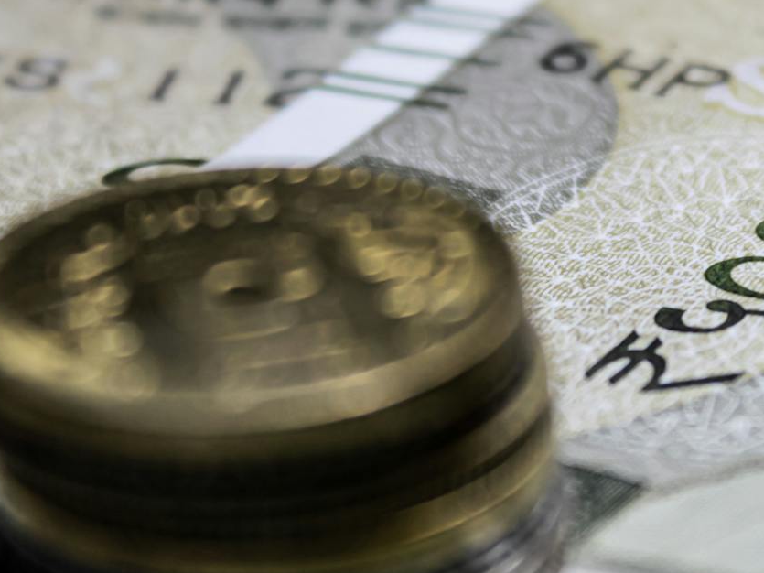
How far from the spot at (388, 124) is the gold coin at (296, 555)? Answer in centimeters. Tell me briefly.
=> ~6.2 centimeters
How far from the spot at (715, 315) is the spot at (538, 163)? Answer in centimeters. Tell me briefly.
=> ~2.3 centimeters
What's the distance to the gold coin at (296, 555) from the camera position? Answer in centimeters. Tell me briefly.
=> Looks like 12.1 centimeters.
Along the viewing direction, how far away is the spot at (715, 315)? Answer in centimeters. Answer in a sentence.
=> I'd say 15.4 centimeters.
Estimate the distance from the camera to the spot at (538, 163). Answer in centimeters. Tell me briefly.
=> About 17.2 centimeters from the camera.
